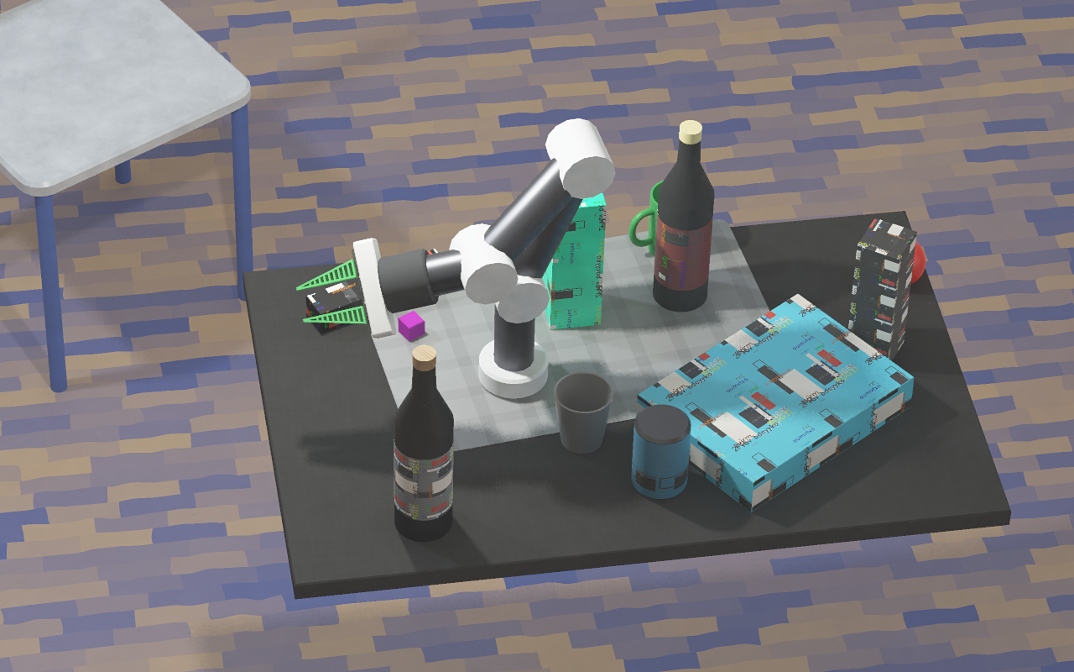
camera to the box at (780, 400) distance pls
Answer: 5.21 meters
Judge whether the cube at (411, 326) lies more than 4.1 meters away from the camera.
Answer: yes
How much distance separates the camera from the spot at pixel (328, 170)?
Answer: 6.96 meters
What's the distance to the bottle at (424, 455) from the camera position?
Answer: 4.97 meters
Depth estimate for the spot at pixel (97, 129), please.
Answer: 6.32 meters
Looking at this photo, what's the depth of the spot at pixel (445, 280)?
Answer: 5.06 meters
Depth to the spot at pixel (609, 223), please.
Answer: 6.87 meters
